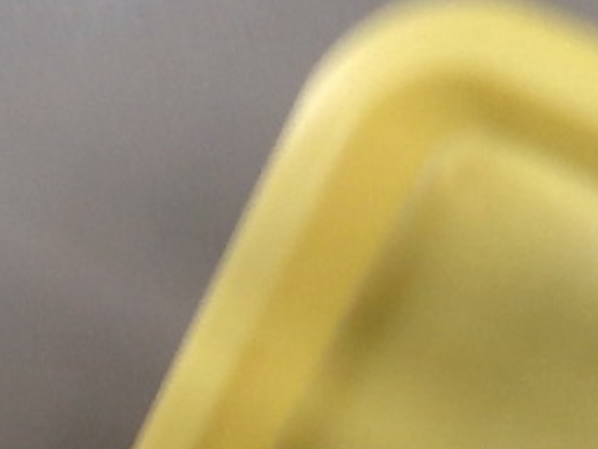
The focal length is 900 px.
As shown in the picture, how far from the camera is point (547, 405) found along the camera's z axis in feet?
0.690

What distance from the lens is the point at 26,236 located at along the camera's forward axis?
10.90 inches

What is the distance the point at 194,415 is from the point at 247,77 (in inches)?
3.59

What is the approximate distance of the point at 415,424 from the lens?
22.3cm

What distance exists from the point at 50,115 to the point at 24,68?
0.72 inches

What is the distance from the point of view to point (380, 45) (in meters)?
0.205

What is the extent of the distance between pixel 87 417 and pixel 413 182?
0.396 feet

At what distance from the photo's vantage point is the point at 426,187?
0.224m

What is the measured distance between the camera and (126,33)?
264 mm

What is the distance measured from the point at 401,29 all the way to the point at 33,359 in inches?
5.95

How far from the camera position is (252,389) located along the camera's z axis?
0.733 feet

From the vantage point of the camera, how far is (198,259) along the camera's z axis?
0.251m

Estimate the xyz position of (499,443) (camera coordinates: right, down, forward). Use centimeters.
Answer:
(4.7, 5.2, 21.4)

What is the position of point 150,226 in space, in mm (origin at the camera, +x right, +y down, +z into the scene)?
(-43, 1, 258)

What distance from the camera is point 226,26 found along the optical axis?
0.251 m

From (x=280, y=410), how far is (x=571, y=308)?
0.077 metres

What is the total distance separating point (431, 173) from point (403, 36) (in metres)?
0.036

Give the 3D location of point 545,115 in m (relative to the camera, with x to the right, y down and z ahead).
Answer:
(0.052, -0.023, 0.201)
